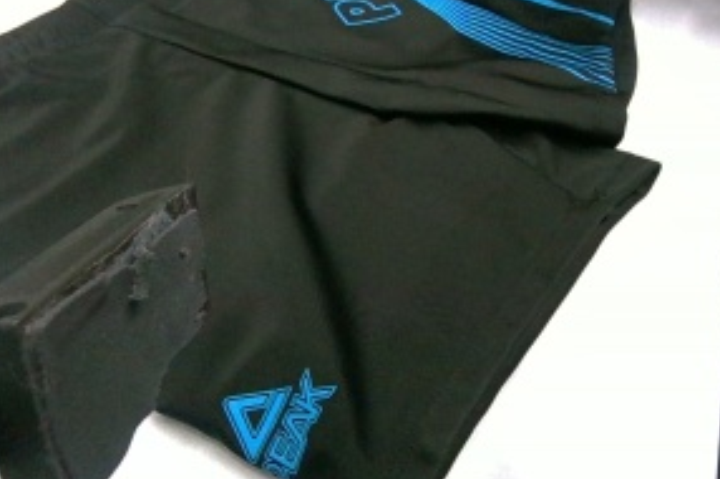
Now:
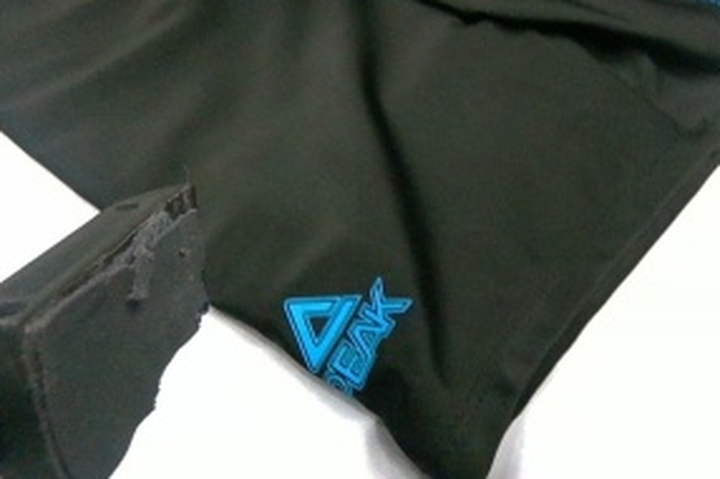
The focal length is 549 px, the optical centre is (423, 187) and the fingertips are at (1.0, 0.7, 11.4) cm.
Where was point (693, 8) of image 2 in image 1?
[580, 92]
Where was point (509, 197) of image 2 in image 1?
[425, 279]
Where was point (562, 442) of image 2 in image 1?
out of view
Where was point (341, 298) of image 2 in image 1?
[274, 391]
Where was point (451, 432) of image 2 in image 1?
out of view
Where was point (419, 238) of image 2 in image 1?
[343, 327]
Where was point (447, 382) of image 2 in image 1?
[371, 458]
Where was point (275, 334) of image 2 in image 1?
[216, 431]
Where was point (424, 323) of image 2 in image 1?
[349, 406]
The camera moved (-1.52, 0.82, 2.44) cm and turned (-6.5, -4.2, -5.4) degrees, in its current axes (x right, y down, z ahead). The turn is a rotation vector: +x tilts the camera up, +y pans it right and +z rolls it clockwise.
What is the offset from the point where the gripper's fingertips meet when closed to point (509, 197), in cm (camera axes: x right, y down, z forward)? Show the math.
Same point in image 1: (425, 279)
Lens distortion: small
Corrected for the turn = (425, 279) rotated by (6.5, 4.2, 5.4) degrees = (459, 218)
Parallax in x = 459 − 509 = -50 px
Pixels from centre = 459 − 423 = 36 px
Depth = (focal length × move right − pixels from centre × move ahead) / parallax = (549 × (-1.52) − 36 × 2.44) / (-50) = (-834.48 − 87.84) / (-50) = -922.32 / (-50) = 18.4 cm
Right of the camera = (x − centre x) × depth / focal length = (509 − 423) × 18.4 / 549 = 2.9 cm
Down from the camera = (y − centre y) × depth / focal length = (197 − 187) × 18.4 / 549 = 0.3 cm
From the fingertips = (right, down, depth) − fingertips = (2.9, 0.3, 18.4) − (1.0, 0.7, 11.4) = (1.9, -0.4, 7.0) cm
Between the fingers? no
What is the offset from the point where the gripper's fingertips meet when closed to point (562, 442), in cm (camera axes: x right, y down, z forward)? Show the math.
Same point in image 1: out of view, so can't triangulate
Depth by eye ≈ 14.2 cm
Right of the camera = (x − centre x) × depth / focal length = (562 − 423) × 14.2 / 549 = 3.6 cm
Down from the camera = (y − centre y) × depth / focal length = (442 − 187) × 14.2 / 549 = 6.6 cm
From the fingertips = (right, down, depth) − fingertips = (3.6, 6.6, 14.2) − (1.0, 0.7, 11.4) = (2.6, 5.9, 2.8) cm
Between the fingers? no
